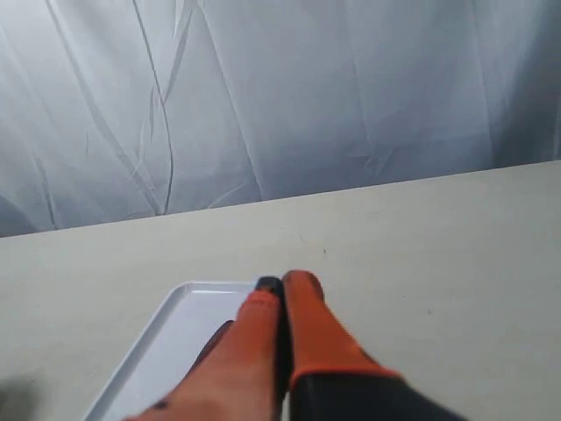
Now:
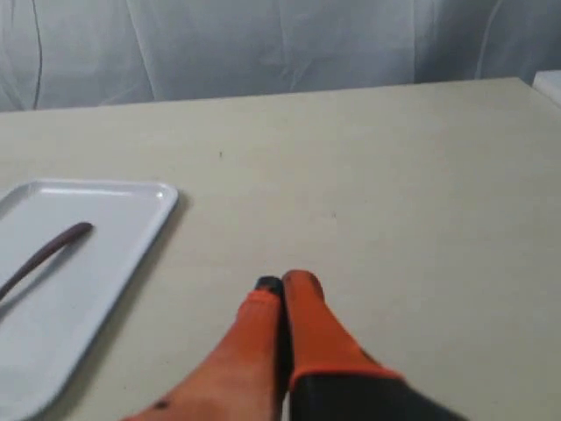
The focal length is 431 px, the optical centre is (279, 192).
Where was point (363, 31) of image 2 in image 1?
[438, 122]
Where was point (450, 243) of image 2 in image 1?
[534, 336]
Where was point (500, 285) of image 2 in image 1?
out of view
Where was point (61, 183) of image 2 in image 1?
[206, 283]
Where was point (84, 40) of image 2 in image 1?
[205, 152]
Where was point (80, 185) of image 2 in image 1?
[219, 285]
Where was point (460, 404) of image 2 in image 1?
out of view
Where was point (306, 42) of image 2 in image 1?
[387, 136]
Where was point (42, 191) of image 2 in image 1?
[193, 292]
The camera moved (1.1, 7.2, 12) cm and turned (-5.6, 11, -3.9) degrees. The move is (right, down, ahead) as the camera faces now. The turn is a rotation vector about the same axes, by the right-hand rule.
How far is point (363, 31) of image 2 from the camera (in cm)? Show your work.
Match in image 1: (438, 122)
Lens distortion: small
With the camera's turn undone = (438, 122) rotated by (5.6, -11, 3.9) degrees = (357, 91)
Disparity in y = 91 − 31 = 60 px
Pixels from centre = 91 − 192 = -101 px
Depth = (focal length × move down − pixels from centre × move ahead) / disparity = (431 × 7.2 − (-101) × 12) / 60 = (3103.2 − (-1212)) / 60 = 4315.2 / 60 = 71.9 cm
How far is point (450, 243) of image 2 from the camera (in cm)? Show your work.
Match in image 1: (534, 336)
Lens distortion: small
With the camera's turn undone = (534, 336) rotated by (5.6, -11, 3.9) degrees = (420, 293)
Disparity in y = 293 − 243 = 50 px
Pixels from centre = 293 − 192 = 101 px
Depth = (focal length × move down − pixels from centre × move ahead) / disparity = (431 × 7.2 − 101 × 12) / 50 = (3103.2 − 1212) / 50 = 1891.2 / 50 = 37.8 cm
